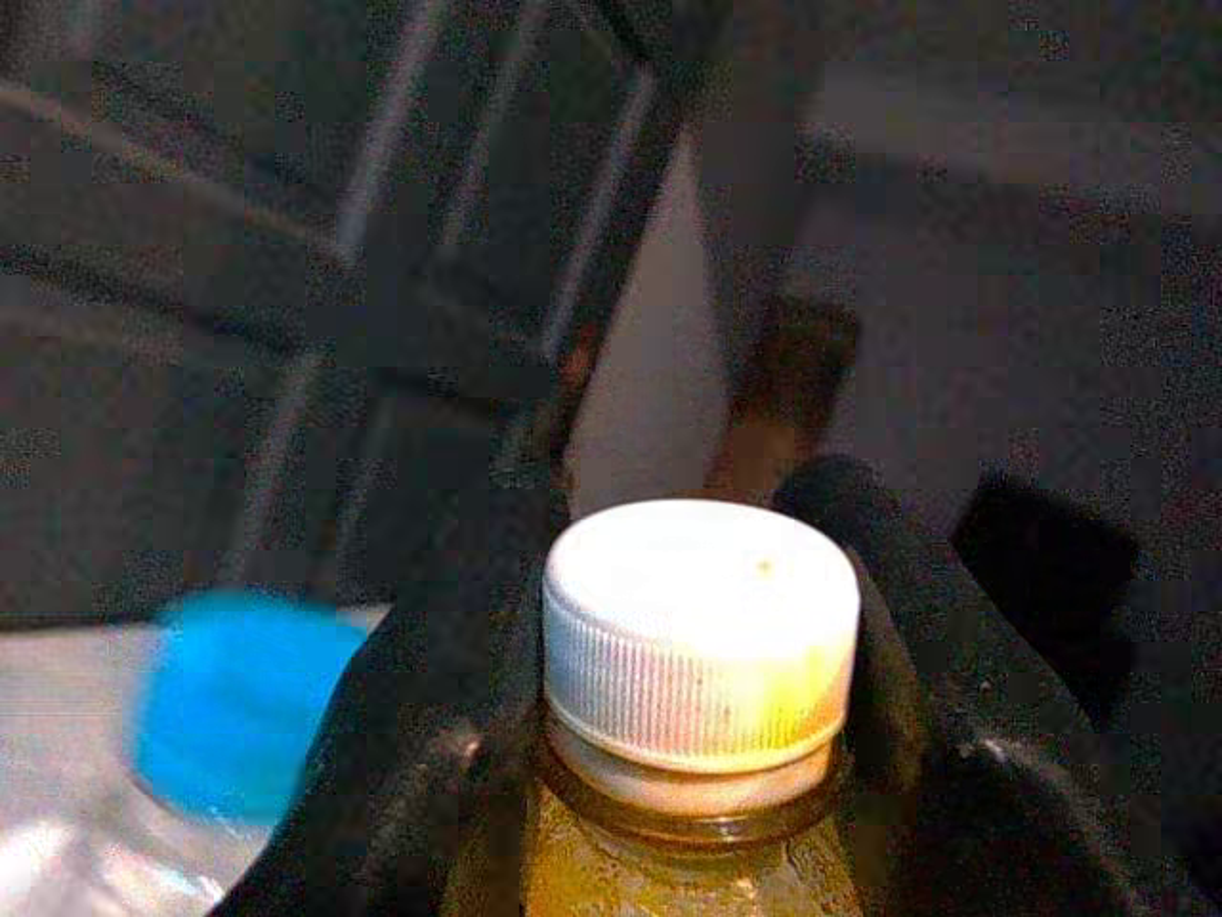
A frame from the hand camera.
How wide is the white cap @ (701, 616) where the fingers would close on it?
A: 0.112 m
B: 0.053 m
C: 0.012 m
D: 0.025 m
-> D
